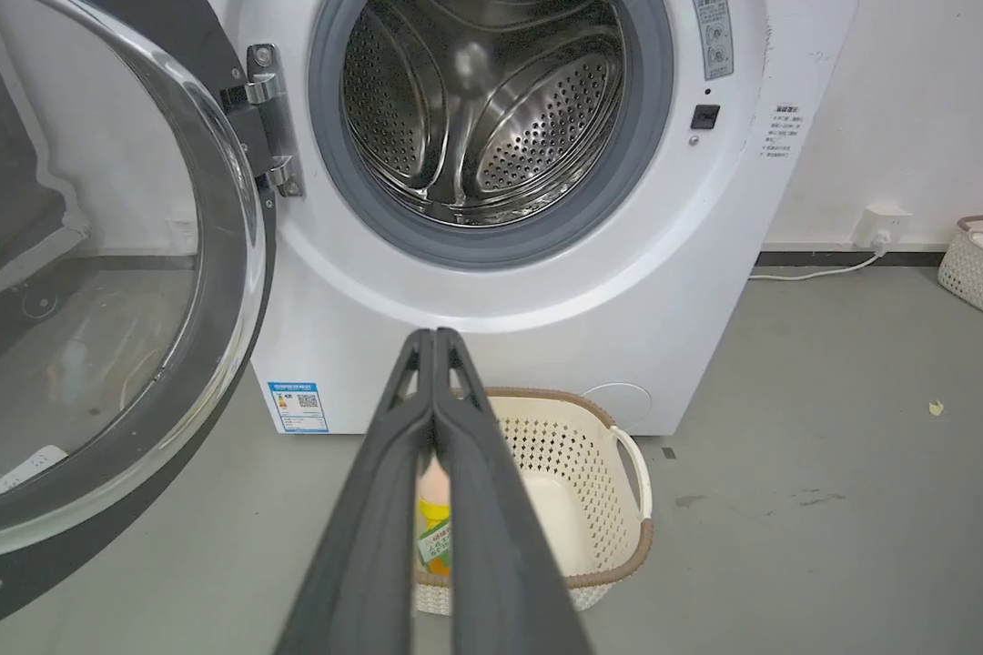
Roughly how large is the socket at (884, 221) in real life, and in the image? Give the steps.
Actual size ≈ 10.6 cm
Edge pixels: (871, 248), (893, 205)
Size in pixels = √((893 − 871)² + (248 − 205)²) = 48 px
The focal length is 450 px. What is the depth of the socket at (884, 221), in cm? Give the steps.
Depth = focal length × actual size / size in pixels = 450 × 10.6 / 48 = 99.4 cm
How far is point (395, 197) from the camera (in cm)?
49.9
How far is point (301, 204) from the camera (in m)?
0.477
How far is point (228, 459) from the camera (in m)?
0.689
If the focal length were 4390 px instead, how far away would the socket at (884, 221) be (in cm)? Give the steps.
Depth = focal length × actual size / size in pixels = 4390 × 10.6 / 48 = 969.5 cm
